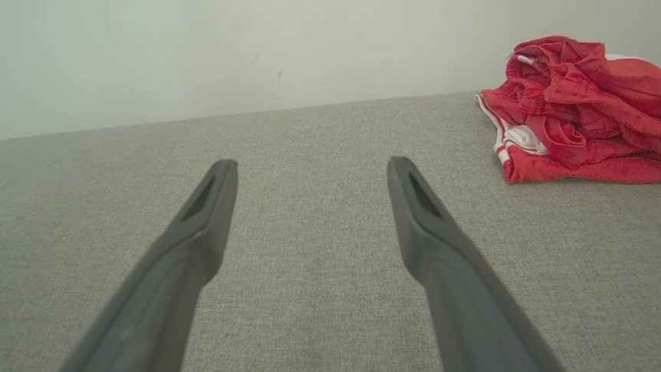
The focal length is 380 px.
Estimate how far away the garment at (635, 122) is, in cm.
29.0
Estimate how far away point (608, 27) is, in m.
0.567
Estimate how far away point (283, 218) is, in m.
0.293
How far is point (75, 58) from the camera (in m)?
0.659
